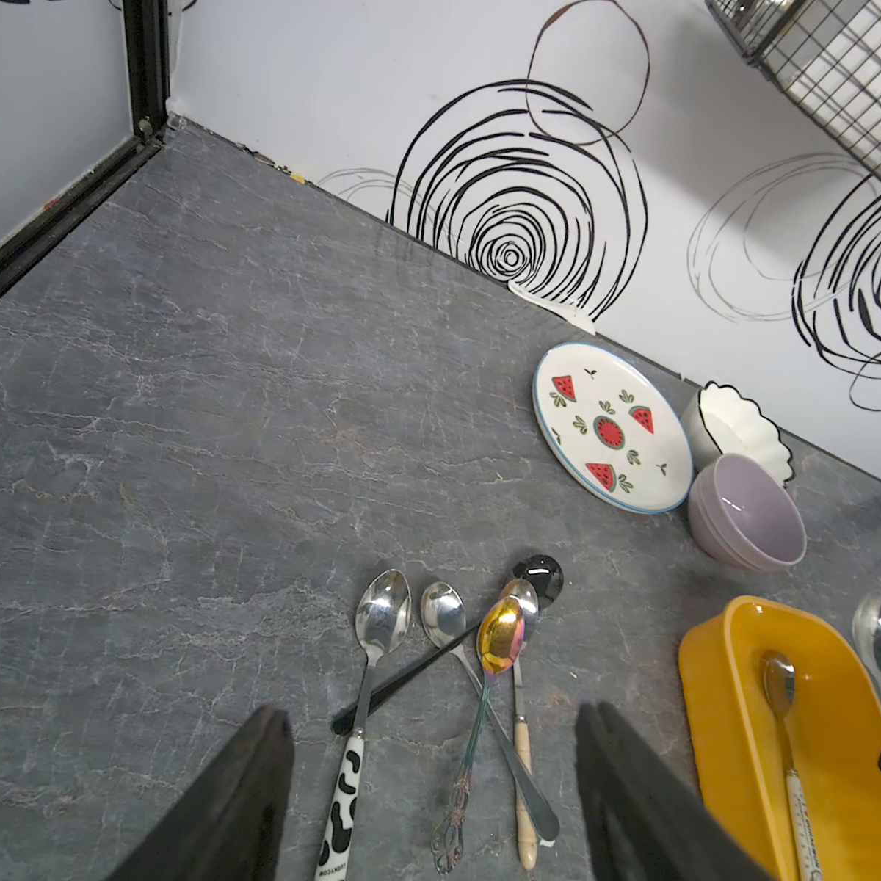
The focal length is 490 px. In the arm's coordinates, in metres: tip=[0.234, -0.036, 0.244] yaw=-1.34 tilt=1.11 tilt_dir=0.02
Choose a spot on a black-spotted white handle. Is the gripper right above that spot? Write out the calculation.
Black-spotted white handle: pixel (341, 815)
Spot straight below the gripper: (263, 777)
Gap right in the picture: about 0.044 m
Gap up in the picture: about -0.017 m
Picture right, in the arm's axes = (cos(yaw), sin(yaw)) = (cos(-1.34), sin(-1.34)) = (0.229, -0.973)
Picture up, in the arm's axes = (-sin(yaw), cos(yaw)) = (0.973, 0.229)
Move = gap right * picture right + gap up * picture up = 0.044 * (0.229, -0.973) + (-0.017) * (0.973, 0.229) = (-0.006, -0.047) m
New position = tip + move = (0.234, -0.036) + (-0.006, -0.047) = (0.228, -0.083) m
Distance to move = sqrt((-0.006)^2 + (-0.047)^2) = 0.047 m
Lined up (within 0.02 m)? 0.047 >= 0.02, so no
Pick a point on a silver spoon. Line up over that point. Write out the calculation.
Silver spoon: pixel (380, 619)
Spot straight below the gripper: (263, 777)
Gap right in the picture: about 0.061 m
Gap up in the picture: about 0.086 m
Picture right, in the arm's axes = (cos(yaw), sin(yaw)) = (cos(-1.34), sin(-1.34)) = (0.229, -0.973)
Picture up, in the arm's axes = (-sin(yaw), cos(yaw)) = (0.973, 0.229)
Move = gap right * picture right + gap up * picture up = 0.061 * (0.229, -0.973) + 0.086 * (0.973, 0.229) = (0.098, -0.040) m
New position = tip + move = (0.234, -0.036) + (0.098, -0.040) = (0.332, -0.076) m
Distance to move = sqrt(0.098^2 + (-0.040)^2) = 0.106 m
Lined up before the move (within 0.02 m)? 0.106 >= 0.02, so no
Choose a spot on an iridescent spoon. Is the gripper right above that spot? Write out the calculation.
Iridescent spoon: pixel (503, 628)
Spot straight below the gripper: (263, 777)
Gap right in the picture: about 0.153 m
Gap up in the picture: about 0.088 m
Picture right, in the arm's axes = (cos(yaw), sin(yaw)) = (cos(-1.34), sin(-1.34)) = (0.229, -0.973)
Picture up, in the arm's axes = (-sin(yaw), cos(yaw)) = (0.973, 0.229)
Move = gap right * picture right + gap up * picture up = 0.153 * (0.229, -0.973) + 0.088 * (0.973, 0.229) = (0.121, -0.129) m
New position = tip + move = (0.234, -0.036) + (0.121, -0.129) = (0.355, -0.165) m
Distance to move = sqrt(0.121^2 + (-0.129)^2) = 0.177 m
Lined up (within 0.02 m)? 0.177 >= 0.02, so no
